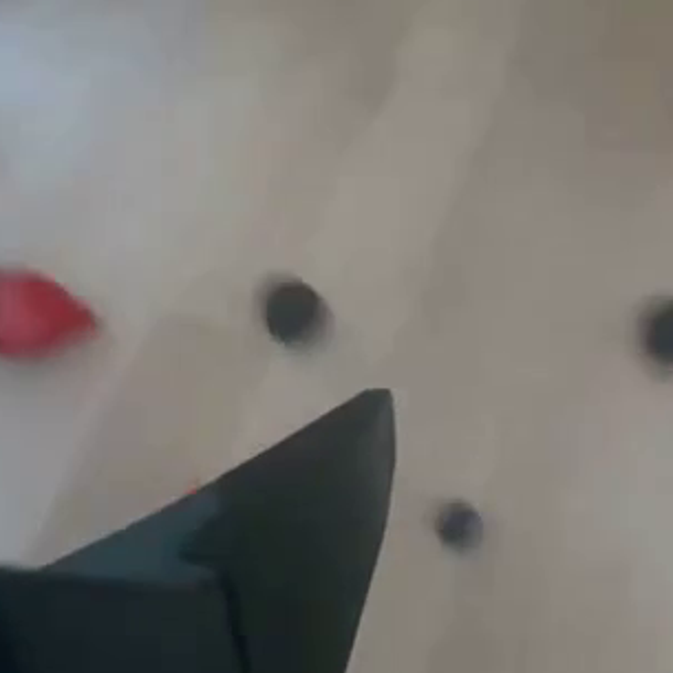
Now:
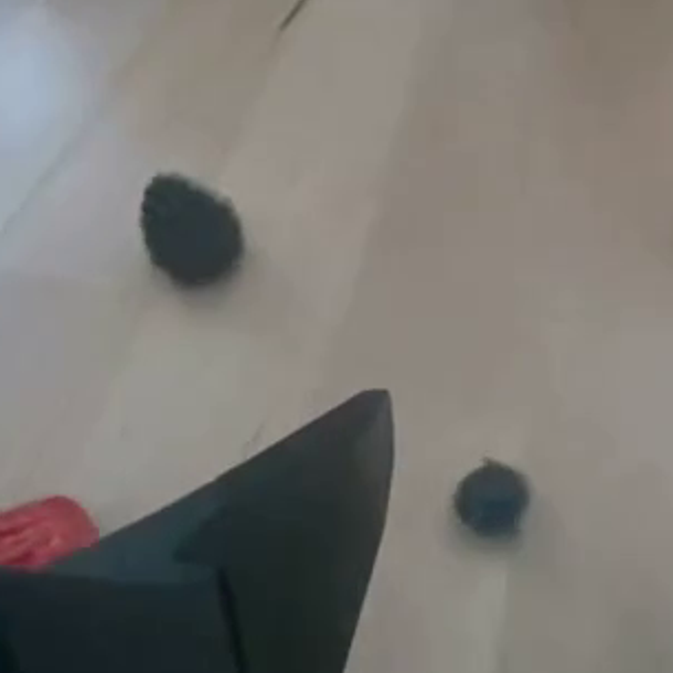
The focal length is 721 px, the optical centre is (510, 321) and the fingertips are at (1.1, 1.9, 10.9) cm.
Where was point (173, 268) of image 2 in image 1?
[274, 330]
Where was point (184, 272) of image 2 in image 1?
[281, 334]
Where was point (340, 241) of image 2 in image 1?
[389, 318]
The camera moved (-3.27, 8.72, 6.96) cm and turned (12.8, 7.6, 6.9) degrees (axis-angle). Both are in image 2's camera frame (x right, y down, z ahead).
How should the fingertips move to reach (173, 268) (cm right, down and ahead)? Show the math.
Same point in image 1: (274, 330)
Lens distortion: small
Corrected for the turn = (274, 330) rotated by (-12.8, -7.6, -6.9) degrees = (166, 537)
Shift in y = 537 - 268 = 269 px
Pixels from centre = 537 - 321 = 216 px
Depth = (focal length * move down - pixels from centre * move ahead) / shift = (721 * 8.72 - 216 * 6.96) / 269 = (6287.12 - 1503.36) / 269 = 4783.76 / 269 = 17.8 cm
Right of the camera = (x - centre x) * depth / focal length = (173 - 510) * 17.8 / 721 = -8.3 cm
Down from the camera = (y - centre y) * depth / focal length = (268 - 321) * 17.8 / 721 = -1.3 cm
Offset = (right, down, depth) - fingertips = (-8.3, -1.3, 17.8) - (1.1, 1.9, 10.9) = (-9.4, -3.2, 6.9) cm
Between the fingers? no
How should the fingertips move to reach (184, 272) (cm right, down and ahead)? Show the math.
Same point in image 1: (281, 334)
Lens distortion: small
Corrected for the turn = (281, 334) rotated by (-12.8, -7.6, -6.9) degrees = (174, 540)
Shift in y = 540 - 272 = 268 px
Pixels from centre = 540 - 321 = 219 px
Depth = (focal length * move down - pixels from centre * move ahead) / shift = (721 * 8.72 - 219 * 6.96) / 268 = (6287.12 - 1524.24) / 268 = 4762.88 / 268 = 17.8 cm
Right of the camera = (x - centre x) * depth / focal length = (184 - 510) * 17.8 / 721 = -8.0 cm
Down from the camera = (y - centre y) * depth / focal length = (272 - 321) * 17.8 / 721 = -1.2 cm
Offset = (right, down, depth) - fingertips = (-8.0, -1.2, 17.8) - (1.1, 1.9, 10.9) = (-9.1, -3.1, 6.9) cm
Between the fingers? no
